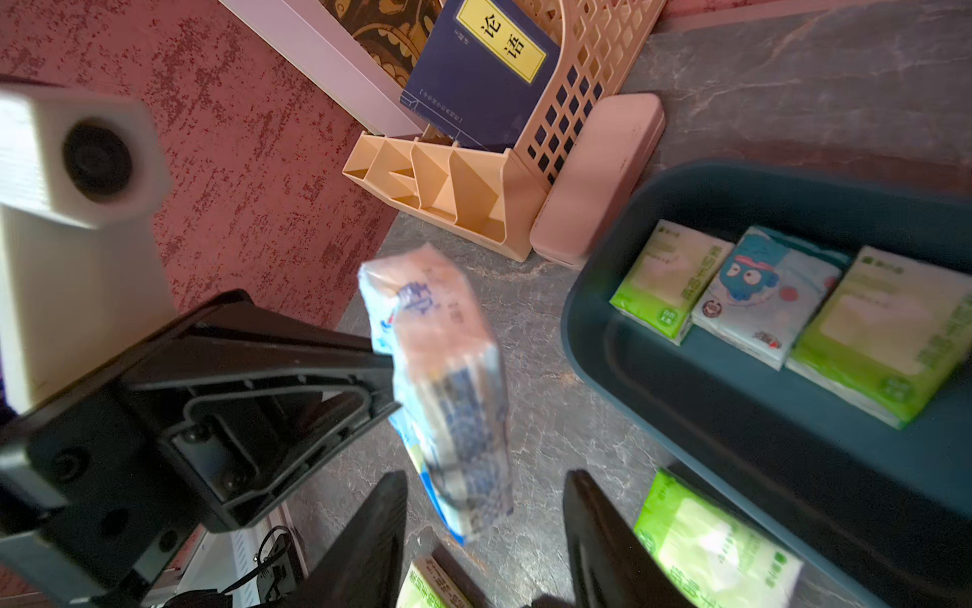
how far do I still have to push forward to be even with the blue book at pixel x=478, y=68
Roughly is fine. about 0.34 m
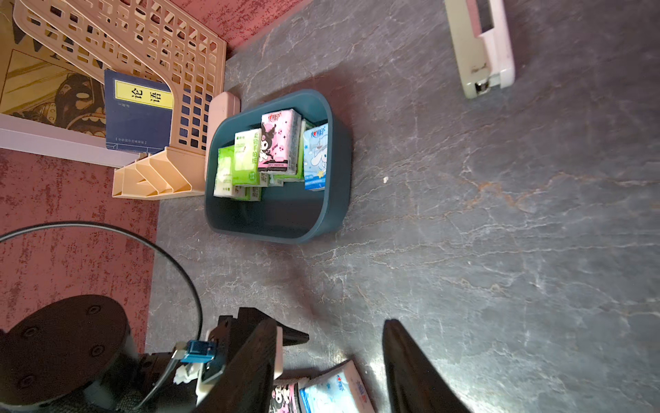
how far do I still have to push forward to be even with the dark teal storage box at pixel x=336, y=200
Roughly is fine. about 0.16 m
